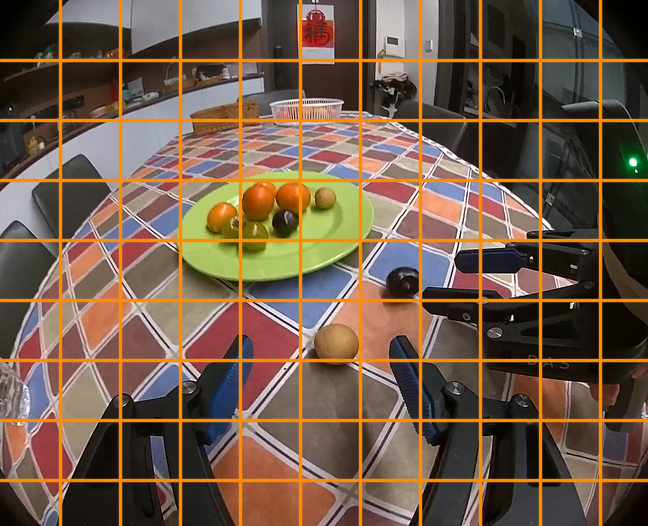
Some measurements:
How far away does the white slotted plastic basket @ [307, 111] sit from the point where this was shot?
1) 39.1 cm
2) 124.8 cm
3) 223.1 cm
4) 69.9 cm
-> 4)
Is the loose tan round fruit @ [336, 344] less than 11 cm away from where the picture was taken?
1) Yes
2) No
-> 2)
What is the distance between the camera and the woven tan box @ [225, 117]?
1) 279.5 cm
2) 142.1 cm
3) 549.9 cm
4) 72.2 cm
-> 4)
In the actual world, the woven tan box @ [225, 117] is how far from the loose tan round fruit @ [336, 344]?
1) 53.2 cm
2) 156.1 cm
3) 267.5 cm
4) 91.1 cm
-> 4)
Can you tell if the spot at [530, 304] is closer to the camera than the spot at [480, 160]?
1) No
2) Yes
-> 2)
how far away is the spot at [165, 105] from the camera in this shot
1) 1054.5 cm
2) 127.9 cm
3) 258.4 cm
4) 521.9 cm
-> 2)
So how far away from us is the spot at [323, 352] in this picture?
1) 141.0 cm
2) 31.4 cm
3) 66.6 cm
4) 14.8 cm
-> 4)
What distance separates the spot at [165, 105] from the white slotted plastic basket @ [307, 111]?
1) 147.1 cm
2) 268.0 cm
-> 1)
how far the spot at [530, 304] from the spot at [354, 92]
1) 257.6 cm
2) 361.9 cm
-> 1)
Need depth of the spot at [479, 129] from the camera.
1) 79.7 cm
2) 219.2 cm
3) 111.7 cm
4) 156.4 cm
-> 4)
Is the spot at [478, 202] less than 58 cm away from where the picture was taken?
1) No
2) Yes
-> 2)
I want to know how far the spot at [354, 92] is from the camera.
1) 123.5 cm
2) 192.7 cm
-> 2)
